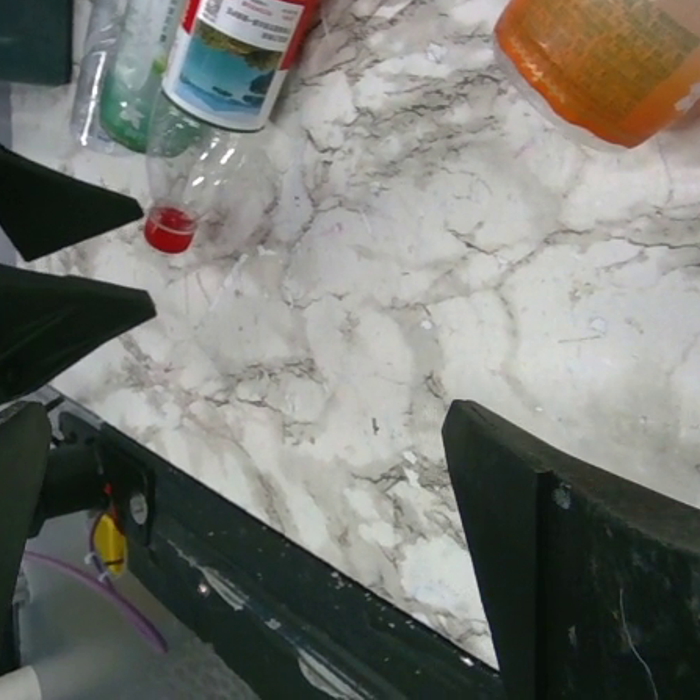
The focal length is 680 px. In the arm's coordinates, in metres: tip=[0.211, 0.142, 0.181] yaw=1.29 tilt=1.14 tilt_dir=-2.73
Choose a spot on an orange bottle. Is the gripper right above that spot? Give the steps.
Orange bottle: at (630, 25)
Spot straight below the gripper: (623, 350)
Gap right in the picture ≈ 0.029 m
Gap up in the picture ≈ 0.096 m
Picture right, in the arm's axes = (cos(yaw), sin(yaw)) = (cos(1.29), sin(1.29)) = (0.277, 0.961)
Picture up, in the arm's axes = (-sin(yaw), cos(yaw)) = (-0.961, 0.277)
Move = gap right × picture right + gap up × picture up = 0.029 × (0.277, 0.961) + 0.096 × (-0.961, 0.277) = (-0.084, 0.054) m
Target = tip + move = (0.211, 0.142) + (-0.084, 0.054) = (0.127, 0.196) m
Distance to move = √((-0.084)² + 0.054²) = 0.100 m
Lined up (within 0.02 m)? 0.100 ≥ 0.02, so no
